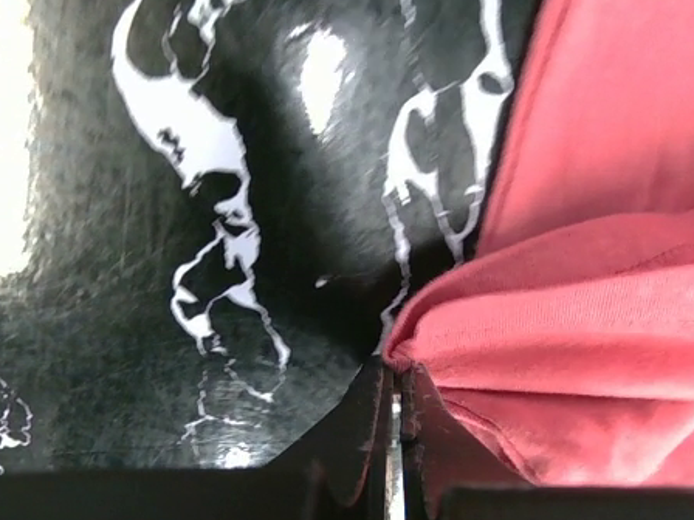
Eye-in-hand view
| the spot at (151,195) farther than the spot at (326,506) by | 8.5cm. |
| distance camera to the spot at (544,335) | 13.5cm. |
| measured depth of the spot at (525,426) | 14.4cm. |
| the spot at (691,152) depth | 14.4cm. |
